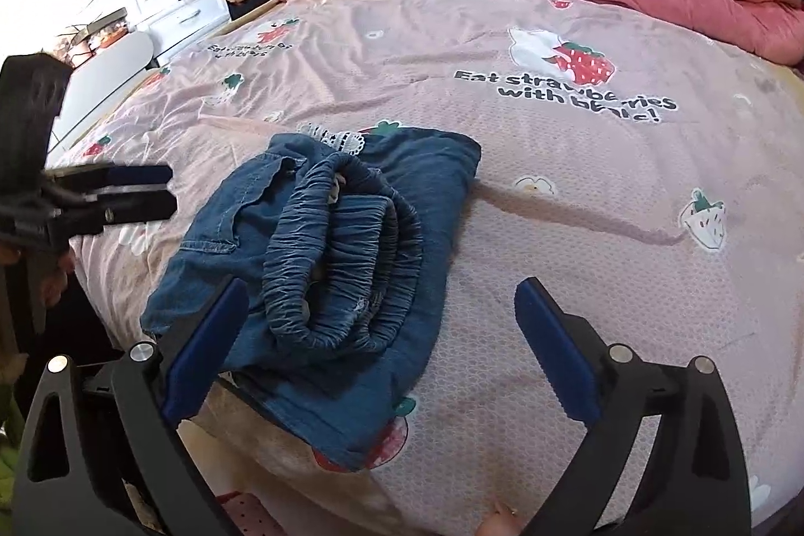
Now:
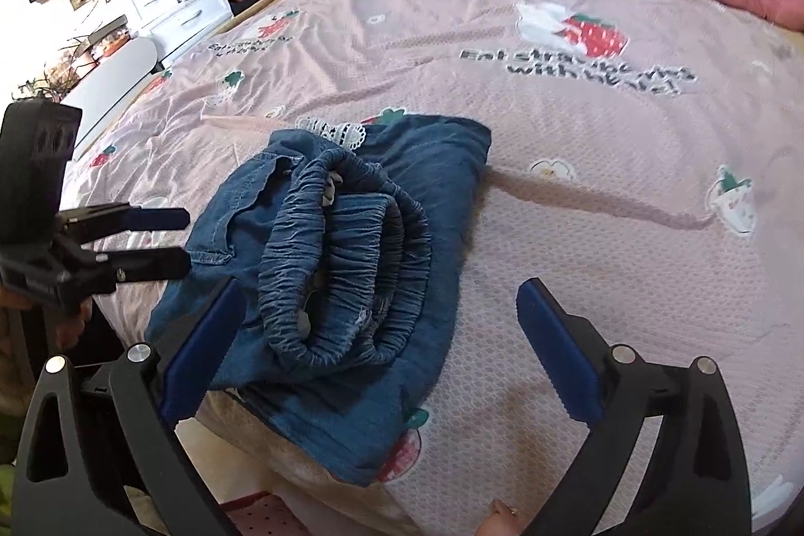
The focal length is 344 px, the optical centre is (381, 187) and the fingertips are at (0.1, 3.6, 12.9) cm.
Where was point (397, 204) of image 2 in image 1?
[394, 207]
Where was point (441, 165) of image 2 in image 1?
[435, 175]
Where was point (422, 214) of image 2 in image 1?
[416, 217]
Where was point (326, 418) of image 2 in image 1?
[319, 403]
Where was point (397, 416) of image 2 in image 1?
[388, 402]
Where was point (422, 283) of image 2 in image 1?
[413, 281]
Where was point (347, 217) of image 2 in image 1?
[349, 214]
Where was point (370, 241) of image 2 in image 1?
[370, 237]
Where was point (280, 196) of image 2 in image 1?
[283, 193]
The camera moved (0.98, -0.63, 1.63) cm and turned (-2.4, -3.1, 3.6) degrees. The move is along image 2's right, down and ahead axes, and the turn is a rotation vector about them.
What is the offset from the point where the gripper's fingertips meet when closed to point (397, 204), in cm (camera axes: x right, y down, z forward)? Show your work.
In image 1: (394, 207)
Lens distortion: too large to triangulate
Estimated depth ≈ 17.6 cm
Right of the camera = (x - centre x) · depth / focal length = (397 - 381) · 17.6 / 344 = 0.8 cm
Down from the camera = (y - centre y) · depth / focal length = (204 - 187) · 17.6 / 344 = 0.9 cm
From the fingertips = (right, down, depth) - fingertips = (0.8, 0.9, 17.6) - (0.1, 3.6, 12.9) = (0.7, -2.7, 4.7) cm
Between the fingers? no
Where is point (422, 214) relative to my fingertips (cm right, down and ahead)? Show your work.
In image 1: (416, 217)
Lens distortion: small
Corrected for the turn = (416, 217) rotated by (2.4, 3.1, -3.6) degrees = (436, 200)
Disparity in x = 436 - 422 = 14 px
Pixels from centre = 436 - 381 = 55 px
Depth = (focal length · move right - pixels from centre · move ahead) / disparity = (344 · 0.98 - 55 · 1.63) / 14 = (337.12 - 89.65) / 14 = 247.47 / 14 = 17.7 cm
Right of the camera = (x - centre x) · depth / focal length = (422 - 381) · 17.7 / 344 = 2.1 cm
Down from the camera = (y - centre y) · depth / focal length = (214 - 187) · 17.7 / 344 = 1.4 cm
From the fingertips = (right, down, depth) - fingertips = (2.1, 1.4, 17.7) - (0.1, 3.6, 12.9) = (2.0, -2.2, 4.8) cm
Between the fingers? no
